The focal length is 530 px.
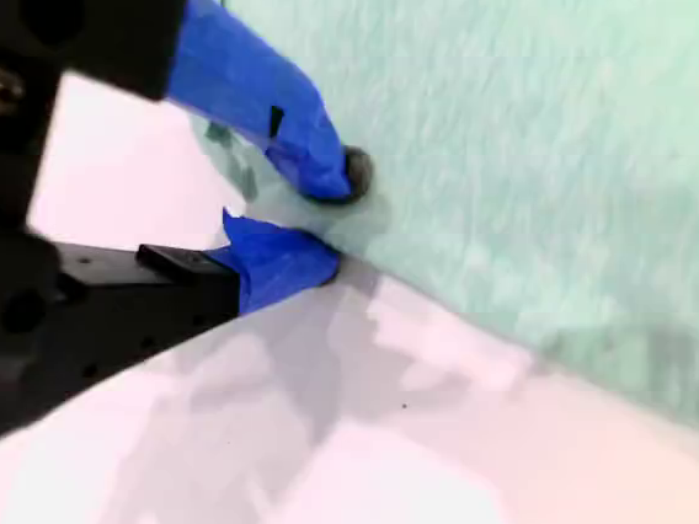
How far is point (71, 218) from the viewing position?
0.21 m

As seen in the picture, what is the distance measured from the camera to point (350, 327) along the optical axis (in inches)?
5.52

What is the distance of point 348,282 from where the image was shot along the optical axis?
14.1 centimetres

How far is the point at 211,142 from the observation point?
0.570 feet

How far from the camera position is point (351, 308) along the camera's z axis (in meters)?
0.14

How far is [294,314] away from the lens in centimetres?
15.1

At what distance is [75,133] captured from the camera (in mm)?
216
